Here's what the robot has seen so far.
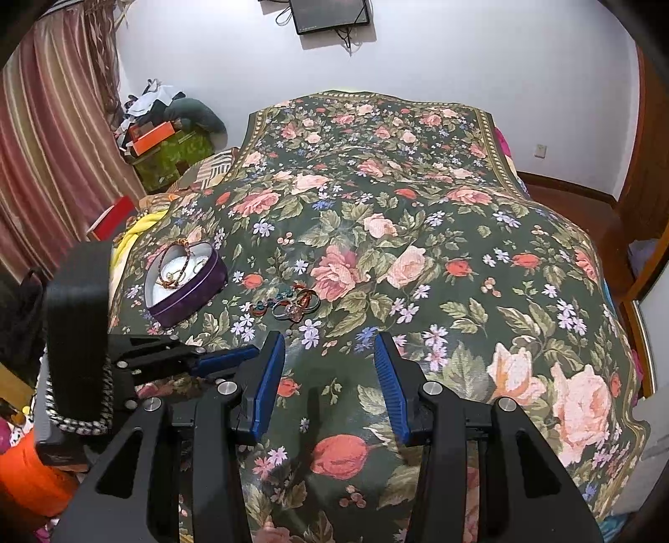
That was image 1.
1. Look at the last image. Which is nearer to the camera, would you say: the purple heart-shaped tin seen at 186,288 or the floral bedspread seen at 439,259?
the floral bedspread
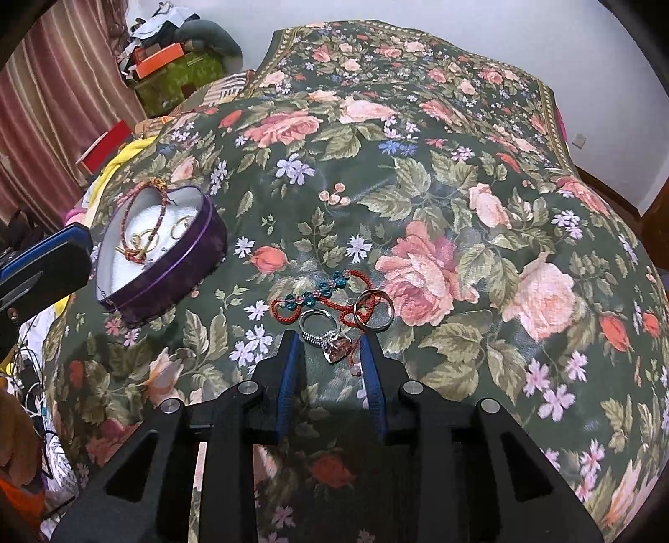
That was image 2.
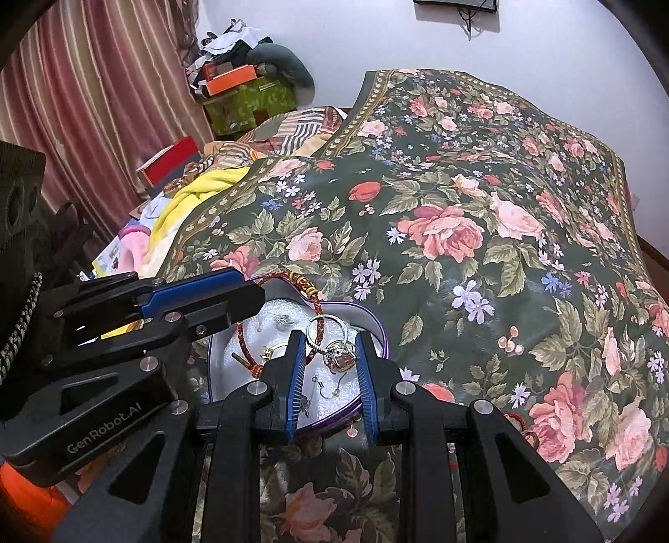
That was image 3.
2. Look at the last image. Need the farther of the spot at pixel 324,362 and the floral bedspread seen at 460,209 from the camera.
the floral bedspread seen at 460,209
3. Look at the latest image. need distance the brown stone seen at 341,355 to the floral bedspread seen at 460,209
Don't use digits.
fifteen centimetres
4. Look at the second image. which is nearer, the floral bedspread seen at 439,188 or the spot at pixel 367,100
the floral bedspread seen at 439,188
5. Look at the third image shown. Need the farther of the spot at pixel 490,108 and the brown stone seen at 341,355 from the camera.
the spot at pixel 490,108
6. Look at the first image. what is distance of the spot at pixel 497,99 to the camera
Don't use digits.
ninety-five centimetres
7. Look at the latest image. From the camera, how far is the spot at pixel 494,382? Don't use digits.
twelve centimetres
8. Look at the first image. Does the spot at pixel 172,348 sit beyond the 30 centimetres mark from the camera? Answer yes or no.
no
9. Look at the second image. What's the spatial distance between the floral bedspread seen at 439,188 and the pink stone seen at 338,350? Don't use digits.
eleven centimetres
